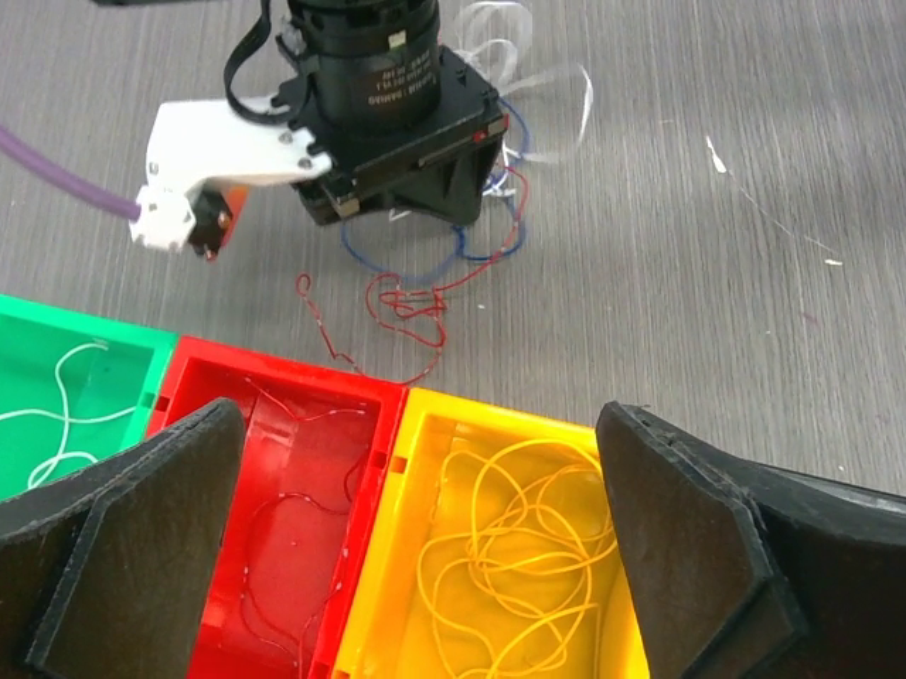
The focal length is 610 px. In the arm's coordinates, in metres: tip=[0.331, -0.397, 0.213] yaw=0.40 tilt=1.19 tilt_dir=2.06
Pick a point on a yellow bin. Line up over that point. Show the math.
Yellow bin: pixel (493, 590)
Where the gripper would land: (510, 480)
Error right in the image ~ -0.011 m
Error up in the image ~ -0.056 m
Image right, in the arm's axes = (cos(yaw), sin(yaw)) = (cos(0.40), sin(0.40)) = (0.921, 0.389)
Image up, in the arm's axes = (-sin(yaw), cos(yaw)) = (-0.389, 0.921)
Move = error right * image right + error up * image up = -0.011 * (0.921, 0.389) + (-0.056) * (-0.389, 0.921) = (0.012, -0.056) m
Target = tip + move = (0.331, -0.397) + (0.012, -0.056) = (0.343, -0.453) m
Length of the move = sqrt(0.012**2 + (-0.056)**2) = 0.057 m
Already lined up (within 0.02 m)? 0.057 >= 0.02, so no
